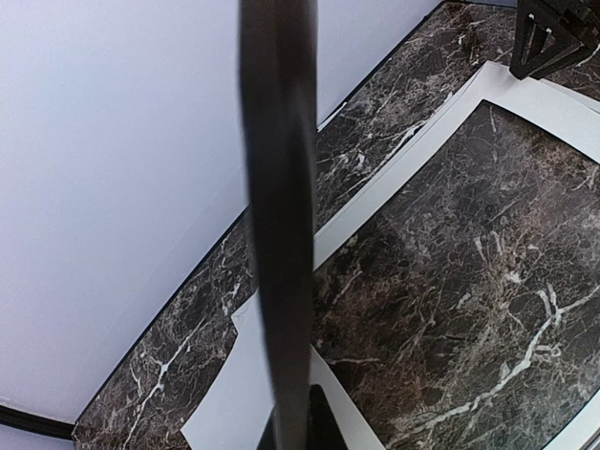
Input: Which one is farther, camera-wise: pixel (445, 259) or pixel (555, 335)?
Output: pixel (445, 259)
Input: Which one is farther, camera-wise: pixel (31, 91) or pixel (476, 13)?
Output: pixel (476, 13)
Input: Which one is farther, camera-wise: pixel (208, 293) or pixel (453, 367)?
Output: pixel (208, 293)
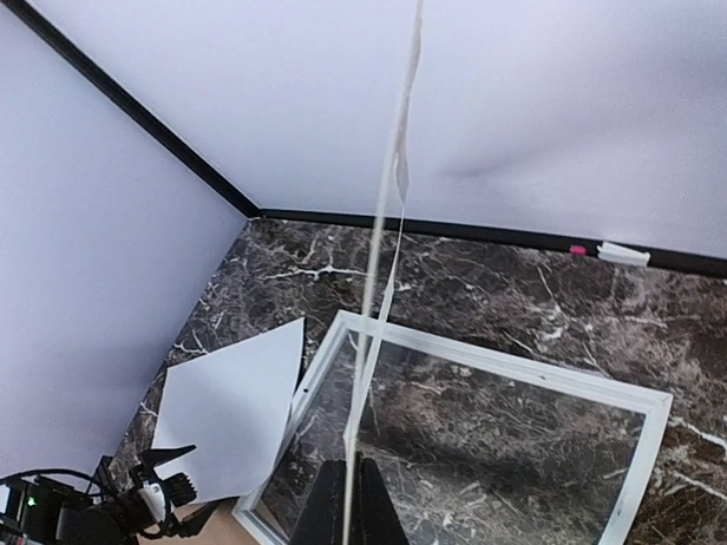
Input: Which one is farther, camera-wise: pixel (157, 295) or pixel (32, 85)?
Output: pixel (157, 295)
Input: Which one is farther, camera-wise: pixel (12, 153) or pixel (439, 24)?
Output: pixel (12, 153)
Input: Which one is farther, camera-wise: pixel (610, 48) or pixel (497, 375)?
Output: pixel (497, 375)
